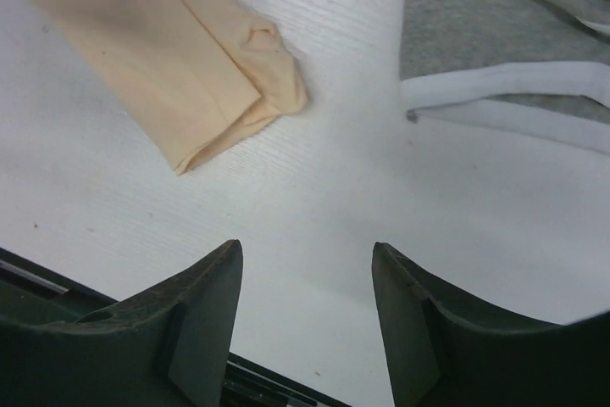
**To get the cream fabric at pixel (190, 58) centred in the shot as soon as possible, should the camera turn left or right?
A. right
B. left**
B

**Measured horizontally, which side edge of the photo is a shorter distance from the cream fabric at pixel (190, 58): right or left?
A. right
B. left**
B

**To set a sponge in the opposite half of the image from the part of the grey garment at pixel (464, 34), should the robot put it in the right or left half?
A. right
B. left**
B

